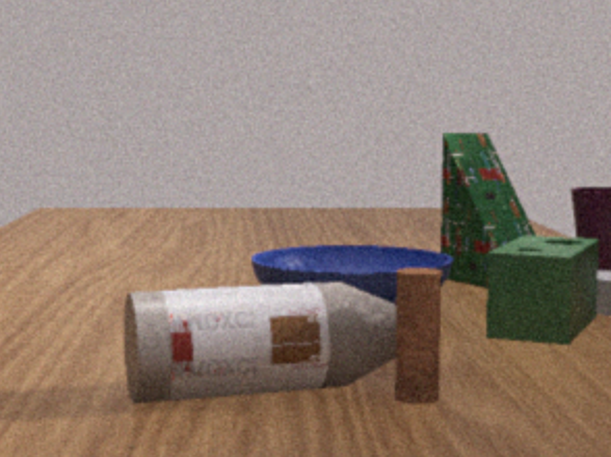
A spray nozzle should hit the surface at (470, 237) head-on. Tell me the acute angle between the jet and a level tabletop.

about 0 deg

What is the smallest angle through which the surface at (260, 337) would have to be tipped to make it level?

about 76 deg

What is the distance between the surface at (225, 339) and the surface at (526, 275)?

about 22.4 centimetres

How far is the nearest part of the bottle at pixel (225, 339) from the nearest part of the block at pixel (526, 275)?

about 9.9 centimetres

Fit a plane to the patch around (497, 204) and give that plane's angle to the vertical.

about 38 deg

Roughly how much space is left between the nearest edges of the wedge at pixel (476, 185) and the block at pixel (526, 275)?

about 6.8 centimetres

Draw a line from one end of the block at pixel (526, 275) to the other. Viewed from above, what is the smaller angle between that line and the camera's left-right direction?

about 65 deg

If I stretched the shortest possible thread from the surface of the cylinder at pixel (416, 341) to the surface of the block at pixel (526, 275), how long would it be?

about 13.9 centimetres

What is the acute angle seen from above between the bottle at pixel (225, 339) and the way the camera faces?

about 74 deg

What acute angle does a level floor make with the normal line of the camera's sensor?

about 6 deg

